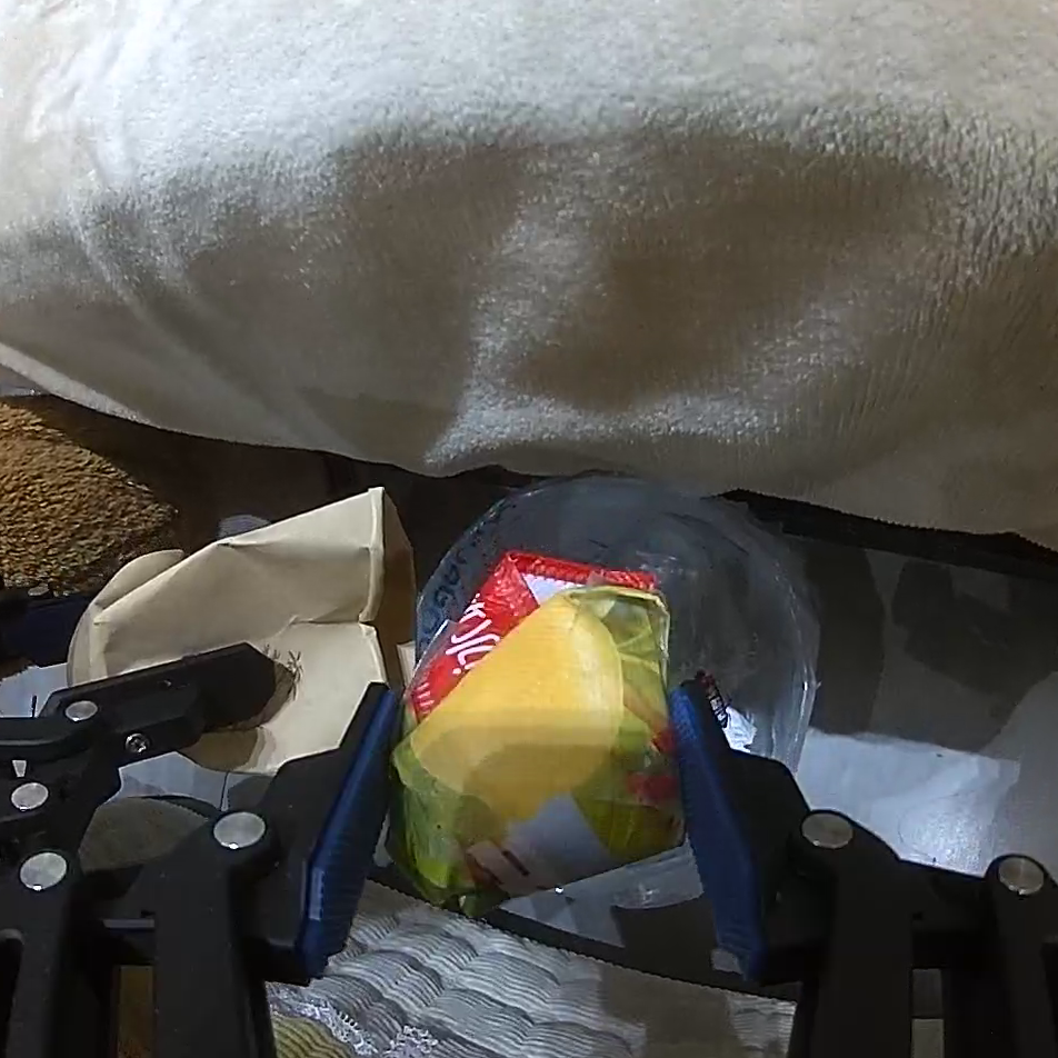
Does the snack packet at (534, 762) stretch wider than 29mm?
Yes

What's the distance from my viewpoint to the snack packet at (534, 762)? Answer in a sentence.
The camera is 104mm from the snack packet at (534, 762).

